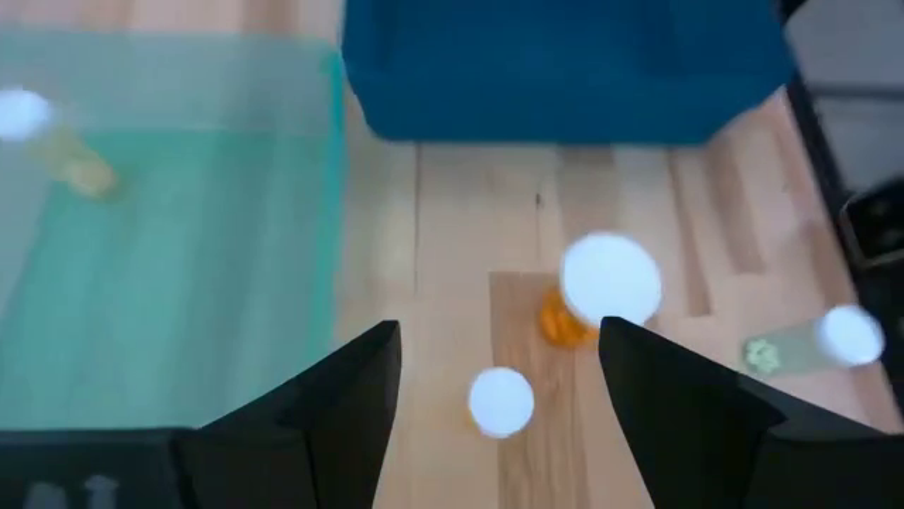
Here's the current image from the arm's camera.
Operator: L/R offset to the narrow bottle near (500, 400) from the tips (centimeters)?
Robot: right: 0.7 cm
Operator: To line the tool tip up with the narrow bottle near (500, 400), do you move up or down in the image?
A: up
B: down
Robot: B: down
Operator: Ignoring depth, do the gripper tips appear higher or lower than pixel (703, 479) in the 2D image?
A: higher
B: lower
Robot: A: higher
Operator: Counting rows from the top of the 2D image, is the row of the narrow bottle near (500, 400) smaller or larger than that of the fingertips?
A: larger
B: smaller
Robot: A: larger
